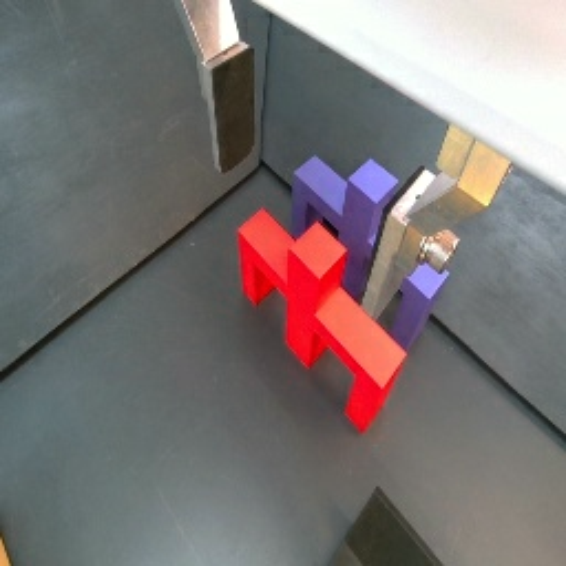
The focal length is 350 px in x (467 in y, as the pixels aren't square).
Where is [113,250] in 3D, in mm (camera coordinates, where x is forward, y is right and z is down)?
(349, -164, -26)

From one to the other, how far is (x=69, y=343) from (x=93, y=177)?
0.12m

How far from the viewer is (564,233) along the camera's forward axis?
28.7cm

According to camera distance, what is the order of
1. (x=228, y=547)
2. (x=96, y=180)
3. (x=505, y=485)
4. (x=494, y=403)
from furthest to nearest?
(x=96, y=180)
(x=494, y=403)
(x=505, y=485)
(x=228, y=547)

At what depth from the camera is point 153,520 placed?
0.26m

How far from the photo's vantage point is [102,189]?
1.118 ft

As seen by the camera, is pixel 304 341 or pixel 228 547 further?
pixel 304 341

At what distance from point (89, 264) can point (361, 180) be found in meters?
0.26

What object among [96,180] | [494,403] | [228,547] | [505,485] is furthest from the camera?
[96,180]

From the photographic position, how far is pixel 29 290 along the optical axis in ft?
1.01

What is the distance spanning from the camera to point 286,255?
11.47 inches

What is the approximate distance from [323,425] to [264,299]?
0.11m

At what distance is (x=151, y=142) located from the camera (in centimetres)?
36.6

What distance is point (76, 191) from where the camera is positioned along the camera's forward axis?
328mm

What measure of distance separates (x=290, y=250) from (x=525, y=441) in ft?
0.77

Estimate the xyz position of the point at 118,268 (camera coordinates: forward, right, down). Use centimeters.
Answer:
(35.2, -16.1, -1.3)

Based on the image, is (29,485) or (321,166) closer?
(29,485)

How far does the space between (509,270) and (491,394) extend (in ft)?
0.28

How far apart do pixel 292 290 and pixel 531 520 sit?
224 millimetres

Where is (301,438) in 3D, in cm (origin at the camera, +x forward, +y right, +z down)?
(28.9, 2.1, 9.6)

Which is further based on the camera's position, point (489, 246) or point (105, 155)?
point (105, 155)

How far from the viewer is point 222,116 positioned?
0.428 ft

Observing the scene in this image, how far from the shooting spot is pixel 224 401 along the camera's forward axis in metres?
0.30
